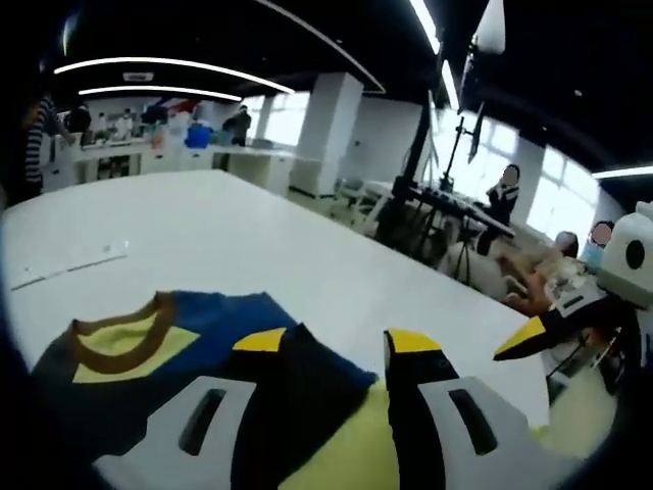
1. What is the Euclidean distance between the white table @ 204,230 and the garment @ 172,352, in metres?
0.25
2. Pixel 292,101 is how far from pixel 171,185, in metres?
5.18
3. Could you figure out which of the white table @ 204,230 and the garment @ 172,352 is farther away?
white table
